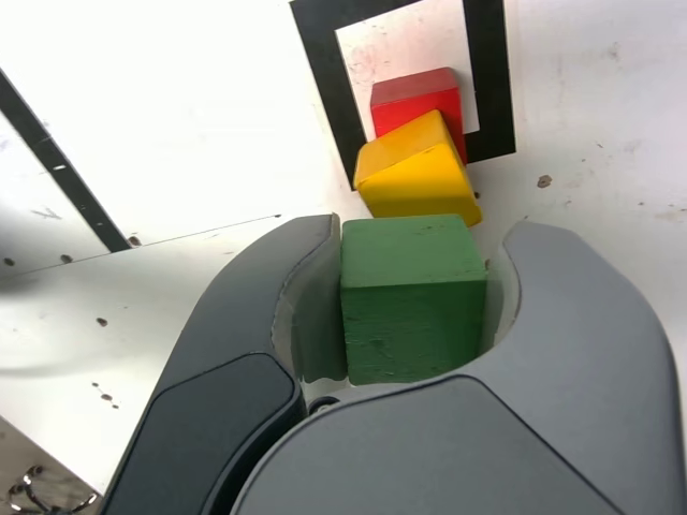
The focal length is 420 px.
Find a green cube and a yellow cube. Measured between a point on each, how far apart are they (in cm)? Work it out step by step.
Green cube: at (412, 296), depth: about 10.7 cm
Yellow cube: at (417, 172), depth: about 16.2 cm
Gap across the image: about 4.4 cm
Depth gap = 16.2 - 10.7 = 5.5 cm
Distance = sqrt(gap across the image^2 + depth gap^2) = sqrt(4.4^2 + 5.5^2) = 7.0 cm
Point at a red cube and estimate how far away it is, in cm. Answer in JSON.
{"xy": [417, 99], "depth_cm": 18.5}
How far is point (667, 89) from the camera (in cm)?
20.9
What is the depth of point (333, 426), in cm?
5.8
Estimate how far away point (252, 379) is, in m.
0.071
